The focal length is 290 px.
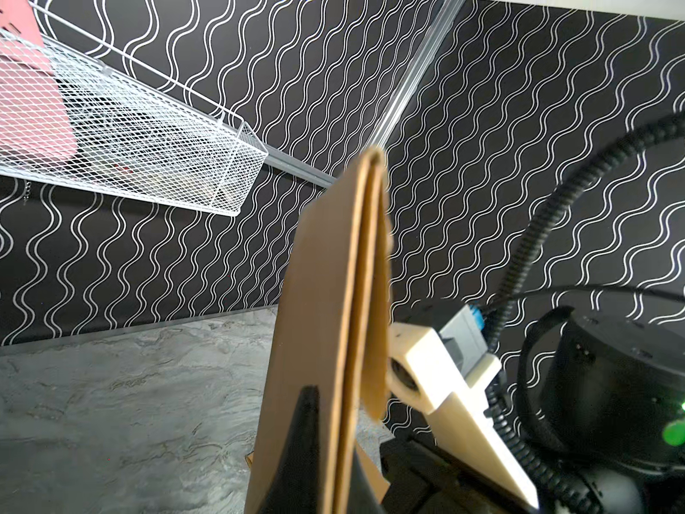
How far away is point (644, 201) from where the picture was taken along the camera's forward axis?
54.3cm

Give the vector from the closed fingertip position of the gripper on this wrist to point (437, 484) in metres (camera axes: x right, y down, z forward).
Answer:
(0.057, 0.067, 0.065)

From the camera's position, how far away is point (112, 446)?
0.372 meters

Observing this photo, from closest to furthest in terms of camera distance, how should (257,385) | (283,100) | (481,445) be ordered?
1. (481,445)
2. (283,100)
3. (257,385)

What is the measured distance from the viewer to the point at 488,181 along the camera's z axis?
0.680m

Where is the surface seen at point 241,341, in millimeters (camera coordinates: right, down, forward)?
(-241, 185, 673)

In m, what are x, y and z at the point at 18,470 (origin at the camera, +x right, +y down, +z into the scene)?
(-0.361, 0.223, 0.305)

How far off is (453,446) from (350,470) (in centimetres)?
12.1

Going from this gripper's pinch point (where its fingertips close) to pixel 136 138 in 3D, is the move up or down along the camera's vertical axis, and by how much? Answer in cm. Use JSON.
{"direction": "up", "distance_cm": 16.2}

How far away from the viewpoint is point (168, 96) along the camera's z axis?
1.287ft

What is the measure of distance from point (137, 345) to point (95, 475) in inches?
8.22

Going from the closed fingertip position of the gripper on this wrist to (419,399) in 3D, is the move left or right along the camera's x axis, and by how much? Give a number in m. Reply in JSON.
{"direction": "right", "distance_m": 0.042}

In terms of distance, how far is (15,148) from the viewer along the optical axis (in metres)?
0.212

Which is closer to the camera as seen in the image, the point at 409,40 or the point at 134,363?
the point at 134,363

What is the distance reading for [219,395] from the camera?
1.731 ft

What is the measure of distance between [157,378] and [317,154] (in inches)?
21.71

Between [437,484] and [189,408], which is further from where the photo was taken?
[189,408]

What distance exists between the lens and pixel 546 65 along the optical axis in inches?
24.82

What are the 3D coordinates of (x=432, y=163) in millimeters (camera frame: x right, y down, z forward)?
(229, -229, 755)

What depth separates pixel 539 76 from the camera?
63.6 cm

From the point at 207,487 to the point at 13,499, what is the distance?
7.99 inches

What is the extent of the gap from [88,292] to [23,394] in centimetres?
15.5

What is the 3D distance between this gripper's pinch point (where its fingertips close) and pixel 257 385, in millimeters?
567

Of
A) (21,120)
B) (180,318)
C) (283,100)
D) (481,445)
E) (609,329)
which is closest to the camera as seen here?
(481,445)

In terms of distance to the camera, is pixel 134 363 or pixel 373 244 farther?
pixel 134 363

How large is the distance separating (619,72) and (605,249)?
1.033 feet

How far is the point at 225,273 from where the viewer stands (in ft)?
2.257
